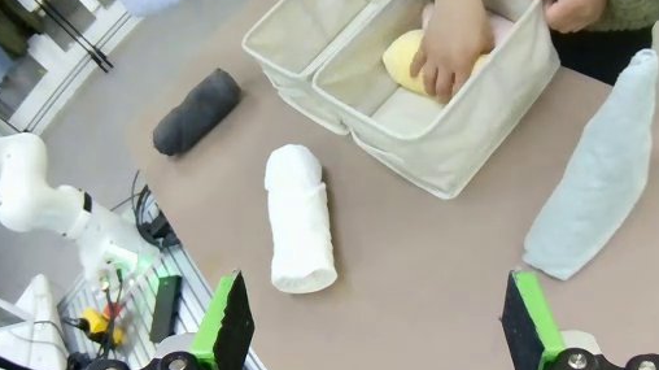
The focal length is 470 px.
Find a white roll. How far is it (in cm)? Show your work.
Pixel: (297, 200)
Opposite edges: (270, 221), (328, 217)
Size in pixels = sqrt((328 - 270)^2 + (221 - 217)^2) = 58 px
True size: about 8.0 cm
Distance from the camera = focal length * true size / size in pixels = 470 * 8.0 / 58 = 64.8 cm
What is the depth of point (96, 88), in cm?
364.1
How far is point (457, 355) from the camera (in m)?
0.498
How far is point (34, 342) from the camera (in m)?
0.937
